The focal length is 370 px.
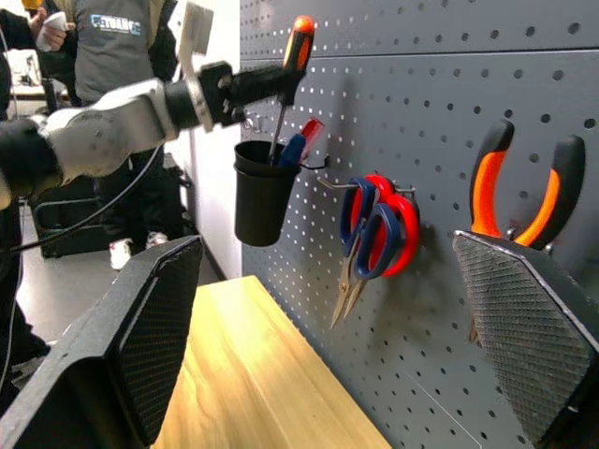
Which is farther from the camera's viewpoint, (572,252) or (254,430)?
(254,430)

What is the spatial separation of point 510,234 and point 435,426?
0.214 meters

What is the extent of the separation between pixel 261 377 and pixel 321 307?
0.123 meters

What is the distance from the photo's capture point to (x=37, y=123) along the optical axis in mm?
320

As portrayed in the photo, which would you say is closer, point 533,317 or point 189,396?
point 533,317

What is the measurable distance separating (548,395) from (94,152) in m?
0.369

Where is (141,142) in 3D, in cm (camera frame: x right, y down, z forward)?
(-15.2, -7.9, 36.3)

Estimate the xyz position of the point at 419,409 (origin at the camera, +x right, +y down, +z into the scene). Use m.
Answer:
(0.120, 0.180, 0.356)

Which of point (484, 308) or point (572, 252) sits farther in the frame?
point (572, 252)

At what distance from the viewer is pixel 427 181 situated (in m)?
0.300

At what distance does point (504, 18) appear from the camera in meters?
0.227

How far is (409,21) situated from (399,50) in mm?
23

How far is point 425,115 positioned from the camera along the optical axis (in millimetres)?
294

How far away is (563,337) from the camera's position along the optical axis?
64 mm

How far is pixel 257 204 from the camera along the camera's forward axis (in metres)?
0.442

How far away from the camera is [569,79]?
0.660 ft

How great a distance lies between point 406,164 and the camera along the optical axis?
0.319 metres
